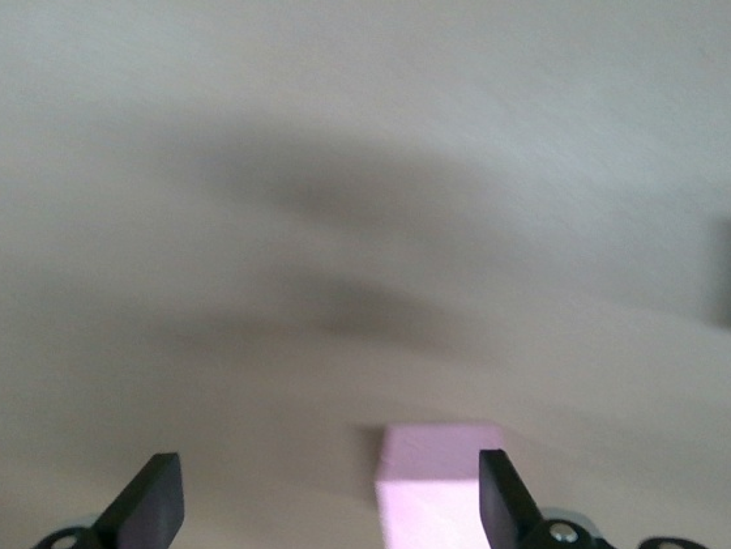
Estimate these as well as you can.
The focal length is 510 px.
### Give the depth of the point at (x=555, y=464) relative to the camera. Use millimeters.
293

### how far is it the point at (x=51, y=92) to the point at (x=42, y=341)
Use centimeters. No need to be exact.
16

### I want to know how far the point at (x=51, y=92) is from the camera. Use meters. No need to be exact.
0.30

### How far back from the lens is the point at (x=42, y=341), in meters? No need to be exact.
0.34

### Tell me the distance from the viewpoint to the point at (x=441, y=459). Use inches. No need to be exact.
10

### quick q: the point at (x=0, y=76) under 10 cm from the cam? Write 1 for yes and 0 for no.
0

